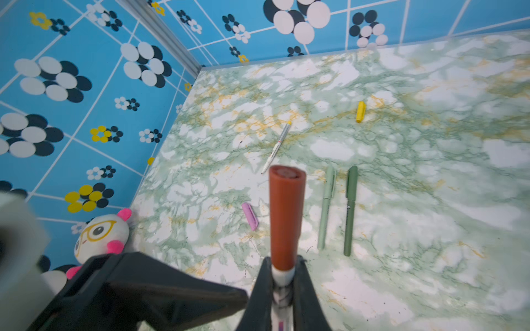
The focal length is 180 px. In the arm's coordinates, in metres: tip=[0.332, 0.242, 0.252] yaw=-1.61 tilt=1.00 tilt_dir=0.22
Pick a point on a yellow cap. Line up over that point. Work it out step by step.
Yellow cap: at (360, 112)
Where the gripper would land: (335, 264)
Gap right in the picture ≈ 0.086 m
Gap up in the picture ≈ 0.246 m
Picture right, in the arm's axes = (cos(yaw), sin(yaw)) = (cos(-1.61), sin(-1.61)) = (-0.039, -0.999)
Picture up, in the arm's axes = (-sin(yaw), cos(yaw)) = (0.999, -0.039)
Move = gap right × picture right + gap up × picture up = 0.086 × (-0.039, -0.999) + 0.246 × (0.999, -0.039) = (0.242, -0.096) m
Goal = tip + move = (0.332, 0.242) + (0.242, -0.096) = (0.574, 0.146) m
Distance to move = √(0.242² + (-0.096)²) = 0.260 m
Already lined up (within 0.02 m)? 0.260 ≥ 0.02, so no
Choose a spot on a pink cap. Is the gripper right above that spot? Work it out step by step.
Pink cap: at (250, 215)
Where the gripper would land: (335, 264)
Gap right in the picture ≈ -0.152 m
Gap up in the picture ≈ 0.083 m
Picture right, in the arm's axes = (cos(yaw), sin(yaw)) = (cos(-1.61), sin(-1.61)) = (-0.039, -0.999)
Picture up, in the arm's axes = (-sin(yaw), cos(yaw)) = (0.999, -0.039)
Move = gap right × picture right + gap up × picture up = -0.152 × (-0.039, -0.999) + 0.083 × (0.999, -0.039) = (0.089, 0.149) m
Goal = tip + move = (0.332, 0.242) + (0.089, 0.149) = (0.421, 0.391) m
Distance to move = √(0.089² + 0.149²) = 0.174 m
Lined up (within 0.02 m)? 0.174 ≥ 0.02, so no
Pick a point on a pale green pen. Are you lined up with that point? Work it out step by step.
Pale green pen: at (326, 206)
Where the gripper would land: (335, 264)
Gap right in the picture ≈ 0.000 m
Gap up in the picture ≈ 0.084 m
Picture right, in the arm's axes = (cos(yaw), sin(yaw)) = (cos(-1.61), sin(-1.61)) = (-0.039, -0.999)
Picture up, in the arm's axes = (-sin(yaw), cos(yaw)) = (0.999, -0.039)
Move = gap right × picture right + gap up × picture up = 0.000 × (-0.039, -0.999) + 0.084 × (0.999, -0.039) = (0.084, -0.003) m
Goal = tip + move = (0.332, 0.242) + (0.084, -0.003) = (0.416, 0.239) m
Distance to move = √(0.084² + (-0.003)²) = 0.084 m
Lined up (within 0.02 m)? 0.084 ≥ 0.02, so no
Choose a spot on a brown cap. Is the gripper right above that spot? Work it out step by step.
Brown cap: at (285, 221)
Where the gripper would land: (335, 264)
Gap right in the picture ≈ 0.017 m (measured in the arm's xy plane; from this camera angle, the point appears left of the landing spot)
Gap up in the picture ≈ 0.014 m
Picture right, in the arm's axes = (cos(yaw), sin(yaw)) = (cos(-1.61), sin(-1.61)) = (-0.039, -0.999)
Picture up, in the arm's axes = (-sin(yaw), cos(yaw)) = (0.999, -0.039)
Move = gap right × picture right + gap up × picture up = 0.017 × (-0.039, -0.999) + 0.014 × (0.999, -0.039) = (0.013, -0.018) m
Goal = tip + move = (0.332, 0.242) + (0.013, -0.018) = (0.345, 0.224) m
Distance to move = √(0.013² + (-0.018)²) = 0.022 m
Lined up (within 0.02 m)? 0.022 ≥ 0.02, so no
